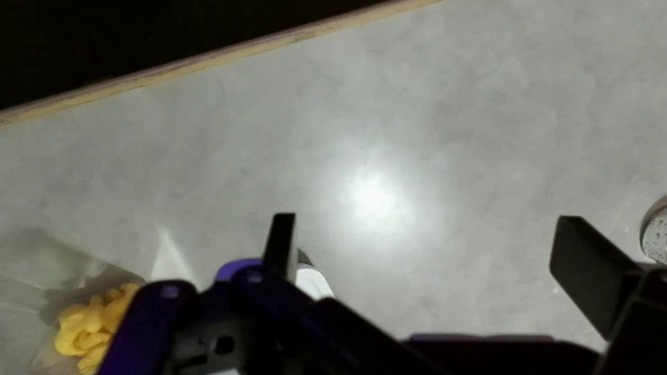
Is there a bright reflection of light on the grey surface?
Yes, there is.
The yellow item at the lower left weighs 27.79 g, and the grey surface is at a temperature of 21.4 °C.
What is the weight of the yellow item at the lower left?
The yellow item weighs 27.79 g.
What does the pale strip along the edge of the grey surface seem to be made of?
It seems to be made of wood.
Judge whether the spot at (203, 242) lies more than 40 cm away from the camera. Reply YES or NO.
YES
For this image, is the spot at (46, 355) less than 98 cm away from the camera? Reply YES or NO.
YES
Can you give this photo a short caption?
A robot gripper's dark fingers hang over a shiny grey tabletop with a few objects near the edges.
